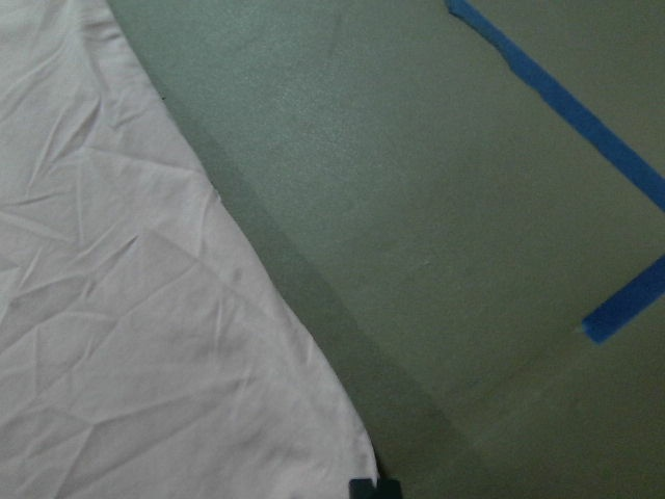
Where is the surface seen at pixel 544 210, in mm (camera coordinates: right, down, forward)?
(84, -15, 191)

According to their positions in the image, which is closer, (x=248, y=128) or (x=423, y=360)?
(x=423, y=360)

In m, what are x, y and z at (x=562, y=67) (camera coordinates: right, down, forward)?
(0.100, -0.079, 0.209)

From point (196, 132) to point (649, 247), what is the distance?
195 millimetres

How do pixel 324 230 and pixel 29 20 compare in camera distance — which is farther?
pixel 29 20

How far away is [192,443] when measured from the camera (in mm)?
181

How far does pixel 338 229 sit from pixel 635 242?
114 millimetres

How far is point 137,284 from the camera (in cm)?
20.3

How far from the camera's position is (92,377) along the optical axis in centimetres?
19.3

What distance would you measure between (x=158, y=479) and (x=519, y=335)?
14.4 cm

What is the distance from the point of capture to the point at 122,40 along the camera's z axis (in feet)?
0.804

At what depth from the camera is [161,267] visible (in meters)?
0.204

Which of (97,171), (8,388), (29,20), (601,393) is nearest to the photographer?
(601,393)

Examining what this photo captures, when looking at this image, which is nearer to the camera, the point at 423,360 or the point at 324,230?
the point at 423,360

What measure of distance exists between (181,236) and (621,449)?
18.5 centimetres

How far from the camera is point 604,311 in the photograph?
0.177 meters

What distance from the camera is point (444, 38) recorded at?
0.726 feet

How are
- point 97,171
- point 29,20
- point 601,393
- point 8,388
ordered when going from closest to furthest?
1. point 601,393
2. point 8,388
3. point 97,171
4. point 29,20

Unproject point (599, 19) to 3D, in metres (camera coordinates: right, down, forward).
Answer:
(0.119, -0.102, 0.214)

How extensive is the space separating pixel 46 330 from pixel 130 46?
0.144 metres

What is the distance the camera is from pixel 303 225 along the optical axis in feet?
0.664

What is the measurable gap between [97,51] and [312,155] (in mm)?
130

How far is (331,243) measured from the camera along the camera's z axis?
0.650 ft
